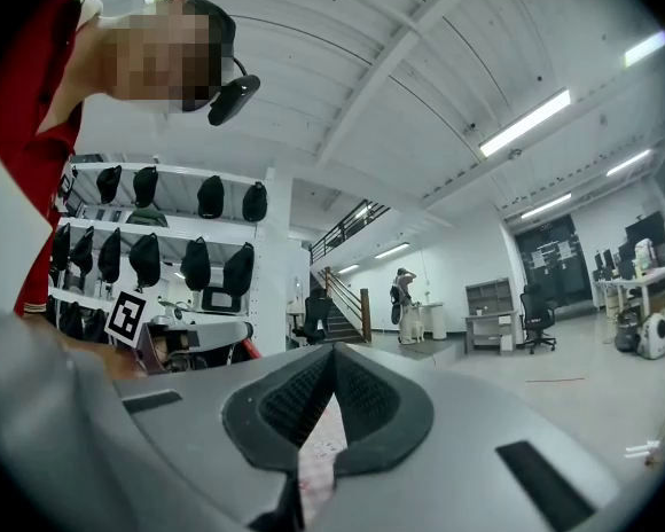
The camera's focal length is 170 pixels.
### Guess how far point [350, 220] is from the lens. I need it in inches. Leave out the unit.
212.3

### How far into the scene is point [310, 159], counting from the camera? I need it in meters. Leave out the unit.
1.909

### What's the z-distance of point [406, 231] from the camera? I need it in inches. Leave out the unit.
166.2

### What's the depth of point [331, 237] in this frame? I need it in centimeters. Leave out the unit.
619.5

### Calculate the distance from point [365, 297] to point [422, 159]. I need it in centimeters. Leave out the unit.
318.0

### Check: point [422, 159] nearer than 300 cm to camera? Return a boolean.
True

